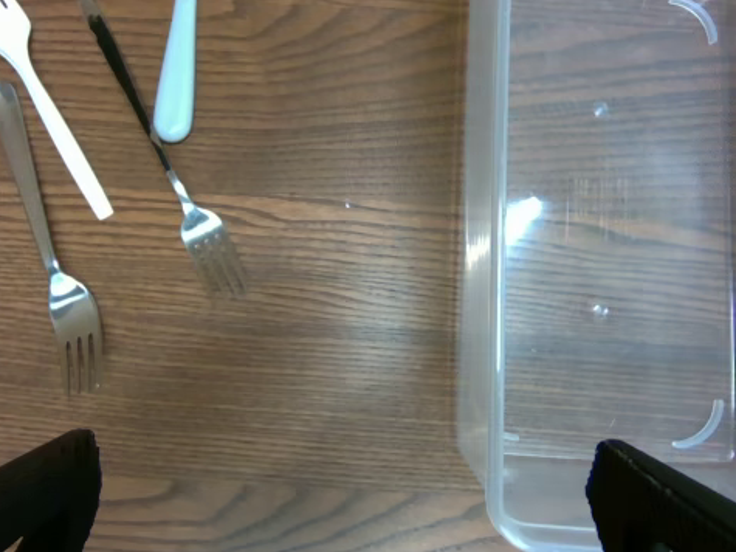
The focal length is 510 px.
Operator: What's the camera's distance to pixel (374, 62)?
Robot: About 30.2cm
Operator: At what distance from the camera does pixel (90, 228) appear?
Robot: About 28.0cm
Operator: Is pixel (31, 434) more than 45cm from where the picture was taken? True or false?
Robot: False
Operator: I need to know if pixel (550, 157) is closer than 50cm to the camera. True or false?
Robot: True
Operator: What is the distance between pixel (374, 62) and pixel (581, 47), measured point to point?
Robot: About 12.8cm
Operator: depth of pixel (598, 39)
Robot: About 31.3cm
